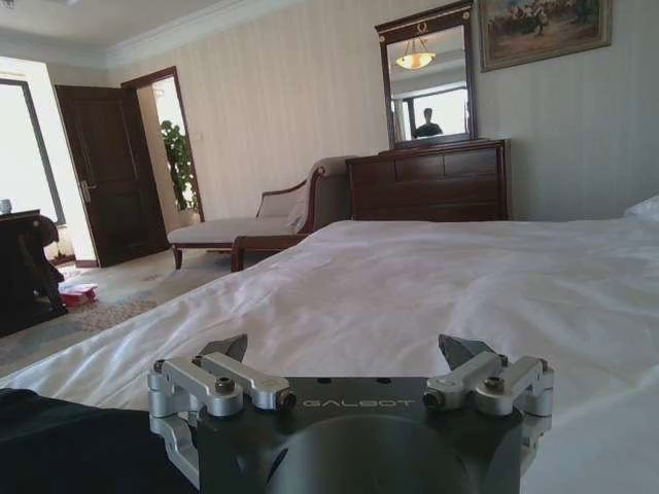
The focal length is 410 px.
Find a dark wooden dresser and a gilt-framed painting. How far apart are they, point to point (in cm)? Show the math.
Dark wooden dresser: at (449, 182), depth ~ 283.8 cm
Gilt-framed painting: at (522, 31), depth ~ 279.5 cm
Gap in the image plane ~ 117.2 cm
Depth gap = 283.8 - 279.5 = 4.3 cm
Distance = sqrt(gap in the image plane**2 + depth gap**2) = sqrt(117.2**2 + 4.3**2) = 117.3 cm
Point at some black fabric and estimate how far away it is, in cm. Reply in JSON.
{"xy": [60, 447], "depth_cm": 40.5}
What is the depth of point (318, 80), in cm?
362.6
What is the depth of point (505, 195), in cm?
269.3
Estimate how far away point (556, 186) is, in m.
2.944
